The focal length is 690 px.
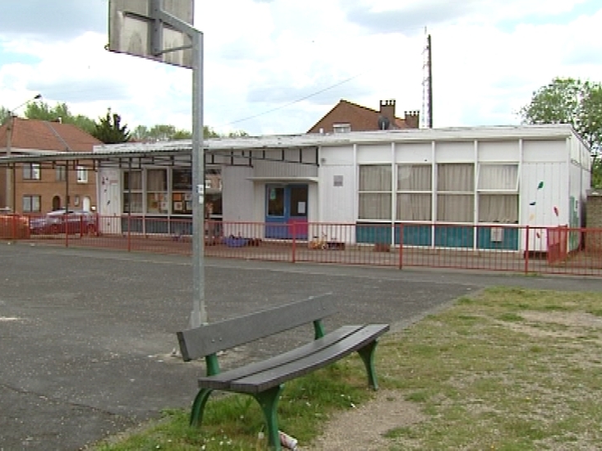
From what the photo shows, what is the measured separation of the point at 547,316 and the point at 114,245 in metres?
15.3

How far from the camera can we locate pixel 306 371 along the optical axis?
5.04m

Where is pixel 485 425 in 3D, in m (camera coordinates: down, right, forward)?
(1.53, 1.41, 5.26)

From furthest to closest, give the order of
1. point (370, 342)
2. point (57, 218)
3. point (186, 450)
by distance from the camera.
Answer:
1. point (57, 218)
2. point (370, 342)
3. point (186, 450)

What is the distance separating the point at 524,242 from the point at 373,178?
528 cm

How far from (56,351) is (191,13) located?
4027 millimetres

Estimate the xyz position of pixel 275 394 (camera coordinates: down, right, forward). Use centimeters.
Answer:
(114, -17, 464)

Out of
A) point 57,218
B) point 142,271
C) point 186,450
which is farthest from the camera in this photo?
point 57,218

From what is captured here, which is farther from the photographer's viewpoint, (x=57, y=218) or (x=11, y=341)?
(x=57, y=218)

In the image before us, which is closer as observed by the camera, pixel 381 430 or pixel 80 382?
pixel 381 430

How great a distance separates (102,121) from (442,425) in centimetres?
6172

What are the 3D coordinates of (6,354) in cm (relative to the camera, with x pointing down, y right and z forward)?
(143, -325, 761)

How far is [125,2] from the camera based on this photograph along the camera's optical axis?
21.1ft

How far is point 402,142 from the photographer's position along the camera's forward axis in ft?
70.6

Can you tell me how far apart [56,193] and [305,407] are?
179ft

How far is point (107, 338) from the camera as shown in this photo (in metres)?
8.53

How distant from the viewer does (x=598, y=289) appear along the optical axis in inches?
523

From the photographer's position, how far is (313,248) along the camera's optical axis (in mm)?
20252

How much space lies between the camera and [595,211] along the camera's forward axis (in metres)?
24.4

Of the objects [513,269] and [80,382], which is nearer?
[80,382]

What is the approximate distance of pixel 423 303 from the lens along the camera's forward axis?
11464mm

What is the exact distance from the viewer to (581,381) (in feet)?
21.4

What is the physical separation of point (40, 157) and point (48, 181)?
3401cm
